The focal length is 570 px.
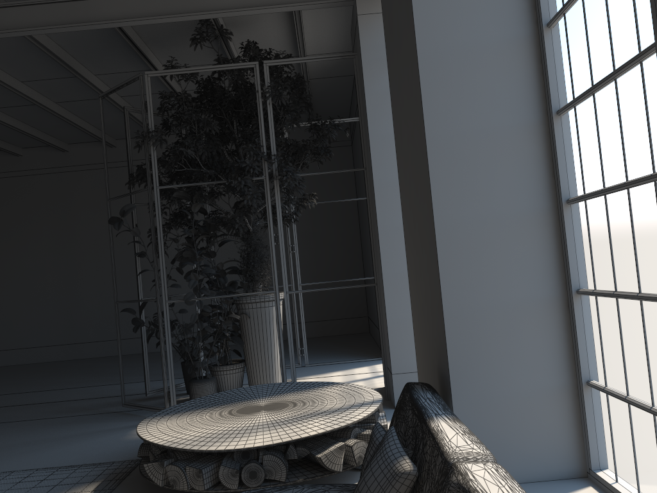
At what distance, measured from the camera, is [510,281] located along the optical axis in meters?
2.43

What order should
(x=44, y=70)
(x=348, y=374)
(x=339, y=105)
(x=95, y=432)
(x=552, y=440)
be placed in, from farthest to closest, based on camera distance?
1. (x=339, y=105)
2. (x=44, y=70)
3. (x=348, y=374)
4. (x=95, y=432)
5. (x=552, y=440)

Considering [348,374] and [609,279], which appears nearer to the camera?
[609,279]

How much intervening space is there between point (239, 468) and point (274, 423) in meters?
0.44

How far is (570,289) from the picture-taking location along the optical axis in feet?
7.86

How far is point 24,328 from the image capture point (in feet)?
37.2

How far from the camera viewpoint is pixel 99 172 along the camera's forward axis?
452 inches

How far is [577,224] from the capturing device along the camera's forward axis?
7.70 feet

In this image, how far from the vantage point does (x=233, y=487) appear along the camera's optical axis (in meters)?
3.14

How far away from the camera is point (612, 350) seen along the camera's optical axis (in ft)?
7.04

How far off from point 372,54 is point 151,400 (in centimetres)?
447

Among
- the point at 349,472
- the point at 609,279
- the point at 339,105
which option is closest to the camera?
the point at 609,279

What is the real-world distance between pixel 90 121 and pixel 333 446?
8.74 m

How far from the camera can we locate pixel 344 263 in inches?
448

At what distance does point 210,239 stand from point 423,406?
4854 millimetres

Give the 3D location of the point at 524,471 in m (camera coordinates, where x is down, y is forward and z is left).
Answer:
(0.95, 2.40, -0.83)

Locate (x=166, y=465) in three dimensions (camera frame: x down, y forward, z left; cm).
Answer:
(127, 331, 94)

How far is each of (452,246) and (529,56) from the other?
894mm

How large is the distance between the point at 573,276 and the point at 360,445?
5.46ft

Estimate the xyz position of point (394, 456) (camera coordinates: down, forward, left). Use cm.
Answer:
(75, 203, -23)

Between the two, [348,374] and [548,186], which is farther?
[348,374]

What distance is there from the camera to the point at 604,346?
7.23 ft
